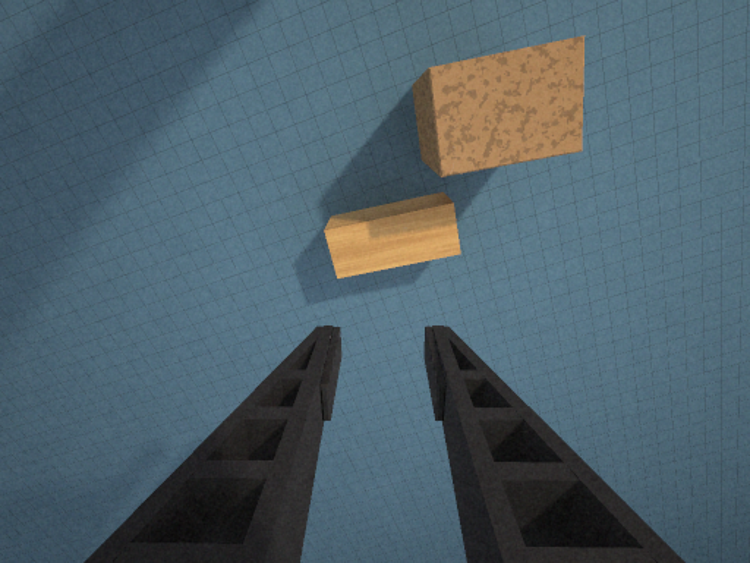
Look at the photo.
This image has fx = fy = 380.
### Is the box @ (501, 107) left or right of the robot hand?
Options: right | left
right

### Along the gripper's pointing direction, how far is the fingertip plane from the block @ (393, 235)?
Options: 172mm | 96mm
172mm

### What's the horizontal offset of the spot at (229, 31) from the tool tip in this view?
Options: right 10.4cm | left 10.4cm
left 10.4cm

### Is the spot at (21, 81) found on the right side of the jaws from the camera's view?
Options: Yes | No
No

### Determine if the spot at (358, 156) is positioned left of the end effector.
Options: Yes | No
Yes

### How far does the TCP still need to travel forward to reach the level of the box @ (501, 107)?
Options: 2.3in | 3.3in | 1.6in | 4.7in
4.7in

